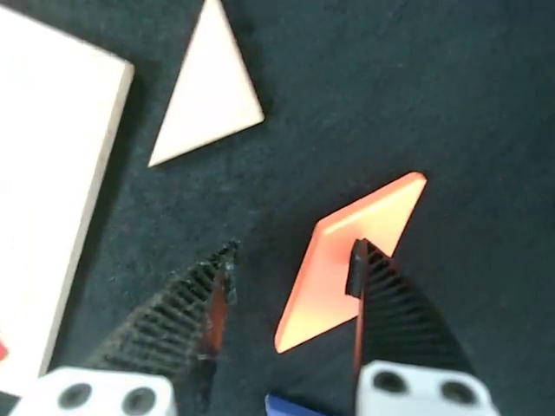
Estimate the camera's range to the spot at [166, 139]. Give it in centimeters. Roughly 11.3 centimeters from the viewpoint.
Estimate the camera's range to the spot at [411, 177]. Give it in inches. Estimated at 4.8 inches.
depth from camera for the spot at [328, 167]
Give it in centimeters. I'd say 12.1 centimeters.
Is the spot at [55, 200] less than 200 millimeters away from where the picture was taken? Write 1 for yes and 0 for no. 1
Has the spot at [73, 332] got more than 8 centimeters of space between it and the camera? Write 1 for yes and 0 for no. 1
